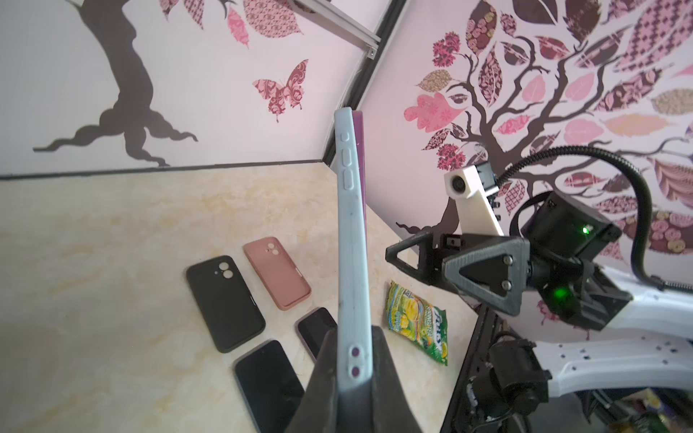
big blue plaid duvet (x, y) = no big blue plaid duvet visible
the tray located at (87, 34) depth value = tray not visible
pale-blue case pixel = (350, 225)
